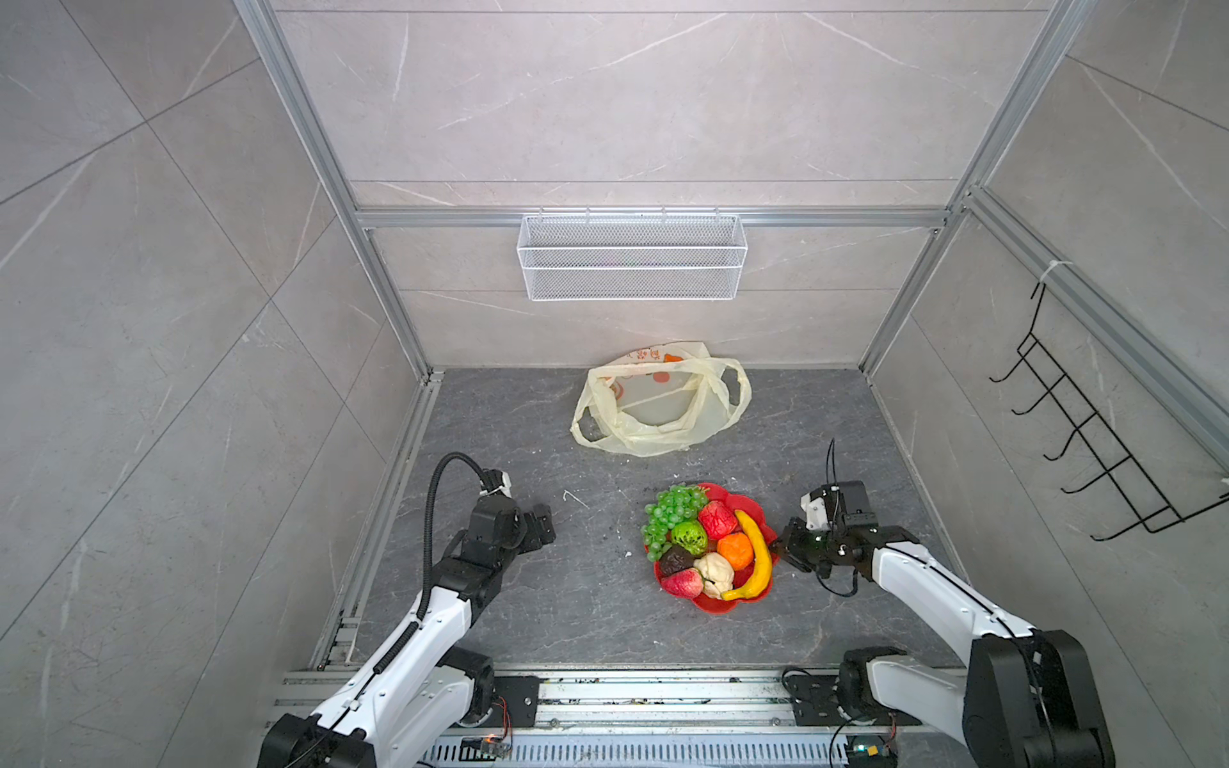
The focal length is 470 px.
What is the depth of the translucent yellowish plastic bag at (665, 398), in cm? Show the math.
True size ≈ 37.7 cm
Endpoints: (582, 398), (748, 398)
Size in pixels = 748 − 582 = 166 px
Depth = focal length × true size ÷ size in pixels = 470 × 37.7 ÷ 166 = 106.7 cm
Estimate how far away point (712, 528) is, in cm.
89.2
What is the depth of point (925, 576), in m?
0.54
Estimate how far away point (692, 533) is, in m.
0.86
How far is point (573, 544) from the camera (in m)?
0.93
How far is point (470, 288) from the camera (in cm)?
107.5
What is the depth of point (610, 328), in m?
1.17
